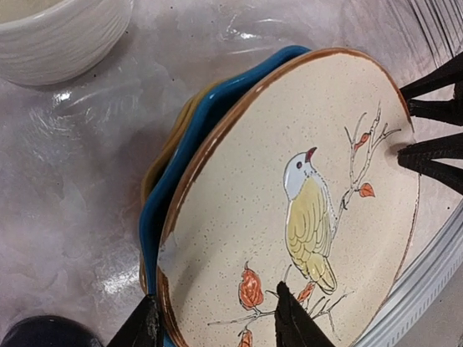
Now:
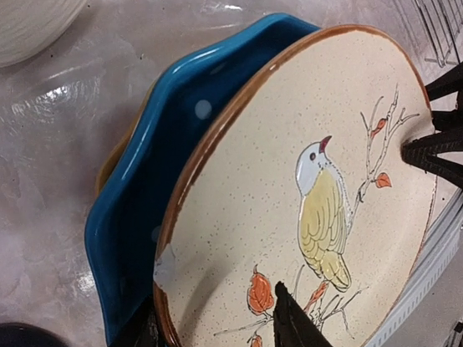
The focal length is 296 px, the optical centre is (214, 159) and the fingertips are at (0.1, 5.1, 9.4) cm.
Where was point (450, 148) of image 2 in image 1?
[443, 155]
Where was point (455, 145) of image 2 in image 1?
[448, 152]
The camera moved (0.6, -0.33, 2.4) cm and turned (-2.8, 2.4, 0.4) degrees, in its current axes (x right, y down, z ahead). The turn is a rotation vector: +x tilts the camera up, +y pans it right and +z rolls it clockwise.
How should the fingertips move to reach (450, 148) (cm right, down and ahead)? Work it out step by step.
Same point in image 1: (443, 155)
Lens distortion: large, but it has little effect on this depth
With the camera's turn undone = (443, 155) rotated by (2.8, -2.4, -0.4) degrees = (424, 139)
Disparity in x = 424 − 450 = -26 px
Pixels from centre = 424 − 214 = 210 px
Depth = (focal length × move right − pixels from centre × move ahead) / disparity = (296 × 0.6 − 210 × 2.4) / (-26) = (177.6 − 504) / (-26) = -326.4 / (-26) = 12.6 cm
Right of the camera ≈ 12.9 cm
Down from the camera ≈ -0.6 cm
From the fingertips = (right, down, depth) − fingertips = (12.9, -0.6, 12.6) − (0.1, 5.1, 9.4) = (12.8, -5.7, 3.2) cm
Would the fingertips close on that exact spot? no
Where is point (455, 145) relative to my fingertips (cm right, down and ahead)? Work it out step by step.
Same point in image 1: (448, 152)
Lens distortion: large, but it has little effect on this depth
With the camera's turn undone = (448, 152) rotated by (2.8, -2.4, -0.4) degrees = (429, 136)
Disparity in x = 429 − 455 = -26 px
Pixels from centre = 429 − 214 = 215 px
Depth = (focal length × move right − pixels from centre × move ahead) / disparity = (296 × 0.6 − 215 × 2.4) / (-26) = (177.6 − 516) / (-26) = -338.4 / (-26) = 13.0 cm
Right of the camera ≈ 13.8 cm
Down from the camera ≈ -0.8 cm
From the fingertips = (right, down, depth) − fingertips = (13.8, -0.8, 13.0) − (0.1, 5.1, 9.4) = (13.7, -5.9, 3.6) cm
Would the fingertips close on that exact spot? no
